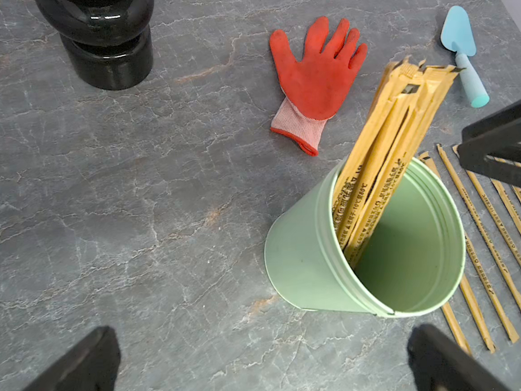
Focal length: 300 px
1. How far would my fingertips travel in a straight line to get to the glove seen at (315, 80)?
roughly 14.7 in
